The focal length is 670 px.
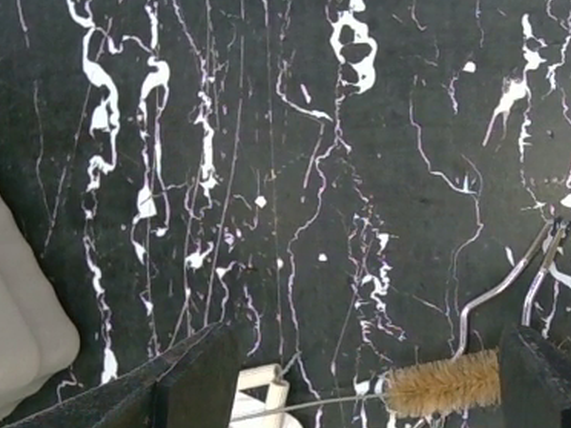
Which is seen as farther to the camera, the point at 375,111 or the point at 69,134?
the point at 69,134

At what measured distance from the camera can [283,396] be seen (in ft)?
1.195

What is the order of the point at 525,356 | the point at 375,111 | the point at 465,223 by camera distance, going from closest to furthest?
the point at 525,356 < the point at 465,223 < the point at 375,111

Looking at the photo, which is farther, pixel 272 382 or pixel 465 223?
pixel 272 382

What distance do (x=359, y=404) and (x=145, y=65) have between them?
0.236 m

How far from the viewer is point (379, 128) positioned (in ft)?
1.140

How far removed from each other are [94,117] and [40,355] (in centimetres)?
14.7

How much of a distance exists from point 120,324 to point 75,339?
0.097ft

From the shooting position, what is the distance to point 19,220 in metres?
0.474

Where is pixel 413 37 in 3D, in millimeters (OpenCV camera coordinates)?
(66, -89, 338)

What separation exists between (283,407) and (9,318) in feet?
0.538

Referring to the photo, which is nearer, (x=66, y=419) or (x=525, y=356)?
(x=66, y=419)

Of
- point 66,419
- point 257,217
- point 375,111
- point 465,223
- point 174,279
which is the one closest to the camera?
point 66,419

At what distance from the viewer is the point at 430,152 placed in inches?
13.14

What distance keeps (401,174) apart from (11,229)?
0.860 ft

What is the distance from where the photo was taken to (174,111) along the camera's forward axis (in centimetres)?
41.1

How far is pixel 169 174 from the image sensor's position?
1.358 feet

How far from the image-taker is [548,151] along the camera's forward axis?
0.305 m

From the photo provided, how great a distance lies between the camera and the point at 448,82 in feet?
1.078

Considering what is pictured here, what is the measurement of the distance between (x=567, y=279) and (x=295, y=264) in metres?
0.147

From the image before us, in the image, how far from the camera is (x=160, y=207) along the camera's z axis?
0.418m

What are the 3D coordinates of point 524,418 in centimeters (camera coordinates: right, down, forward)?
(4.3, 3.7, 11.4)

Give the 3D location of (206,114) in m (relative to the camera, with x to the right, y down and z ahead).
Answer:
(-0.043, -0.057, 0.400)
